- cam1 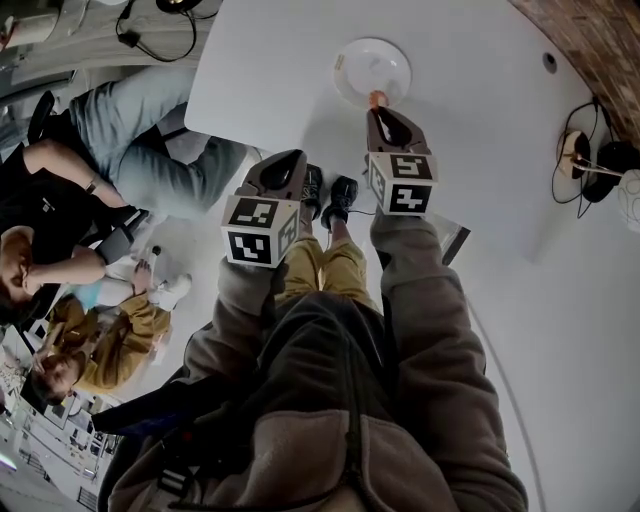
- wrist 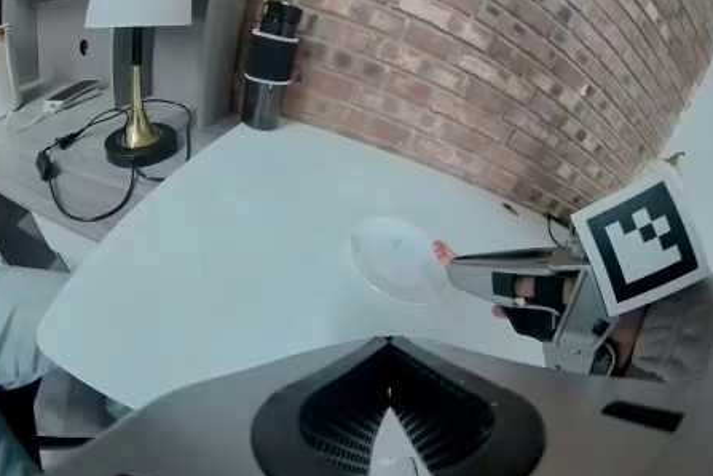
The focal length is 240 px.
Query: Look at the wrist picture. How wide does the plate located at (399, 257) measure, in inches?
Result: 5.8 inches
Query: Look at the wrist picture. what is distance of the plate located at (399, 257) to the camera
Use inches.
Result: 12.5 inches
